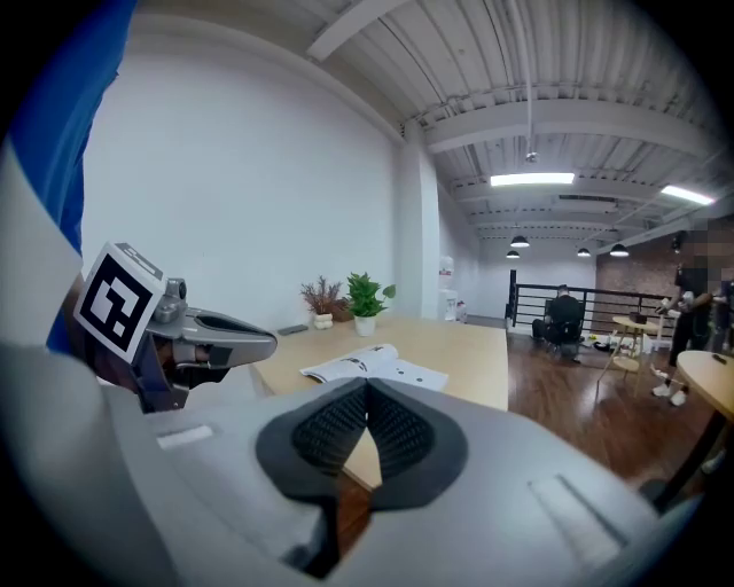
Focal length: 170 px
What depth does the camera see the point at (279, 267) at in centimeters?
I'd say 88.3 cm.

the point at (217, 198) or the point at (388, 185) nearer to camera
The point at (217, 198), I think.

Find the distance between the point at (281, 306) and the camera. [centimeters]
Its depth is about 91.0 cm.

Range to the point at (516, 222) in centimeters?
375.4 cm.

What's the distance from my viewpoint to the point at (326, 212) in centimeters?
Depth: 108.1 cm.

